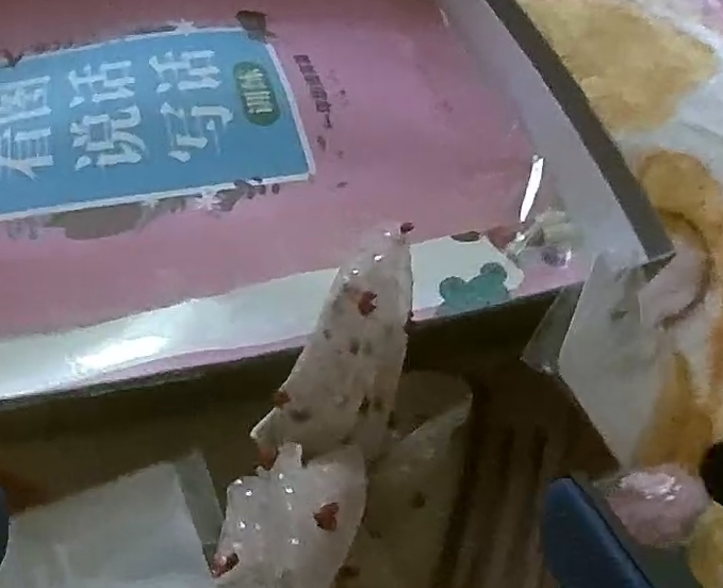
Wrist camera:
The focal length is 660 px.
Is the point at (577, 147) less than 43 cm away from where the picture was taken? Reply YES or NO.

YES

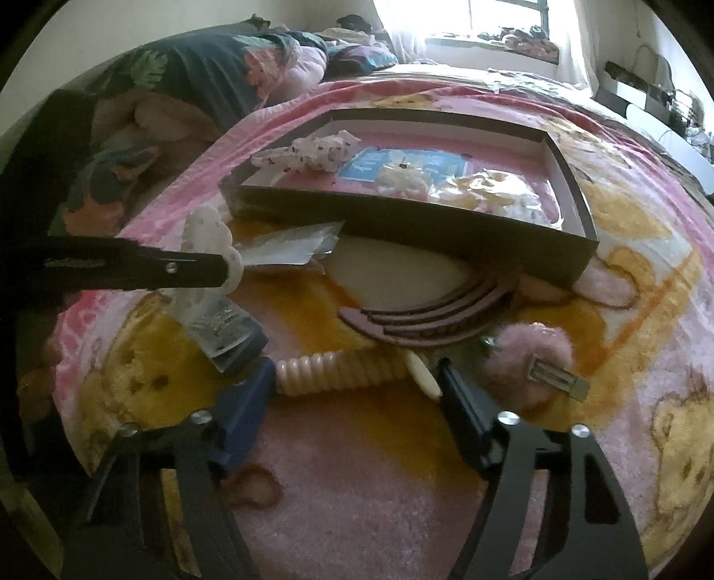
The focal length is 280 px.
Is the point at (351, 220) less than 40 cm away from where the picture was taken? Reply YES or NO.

YES

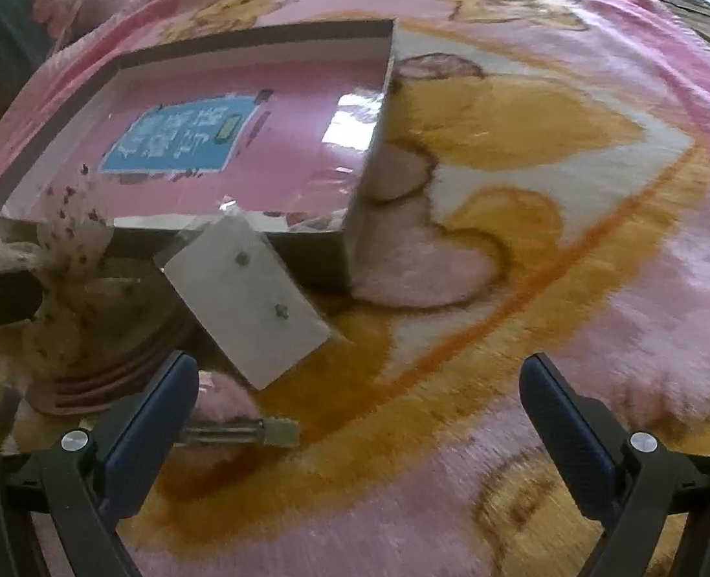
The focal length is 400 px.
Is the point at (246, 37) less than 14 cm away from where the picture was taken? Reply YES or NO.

NO

